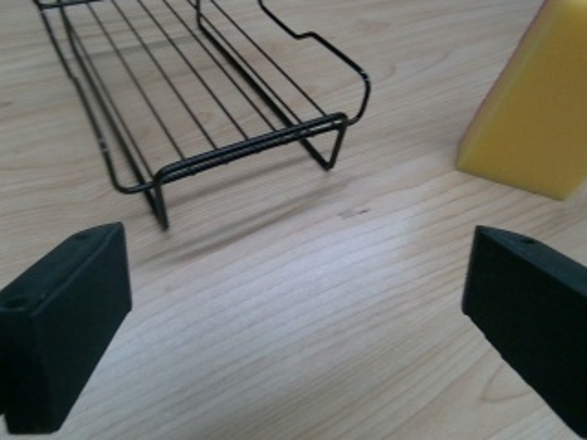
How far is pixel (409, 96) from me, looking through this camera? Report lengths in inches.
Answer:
Its depth is about 12.4 in.
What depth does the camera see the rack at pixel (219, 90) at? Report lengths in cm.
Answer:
Estimated at 28.5 cm.
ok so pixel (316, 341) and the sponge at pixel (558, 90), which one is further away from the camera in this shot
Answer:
It would be the sponge at pixel (558, 90).
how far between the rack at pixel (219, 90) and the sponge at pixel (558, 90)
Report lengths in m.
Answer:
Approximately 0.204 m.
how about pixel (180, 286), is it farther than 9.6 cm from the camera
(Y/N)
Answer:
Y
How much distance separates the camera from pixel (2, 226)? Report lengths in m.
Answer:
Close to 0.190 m.
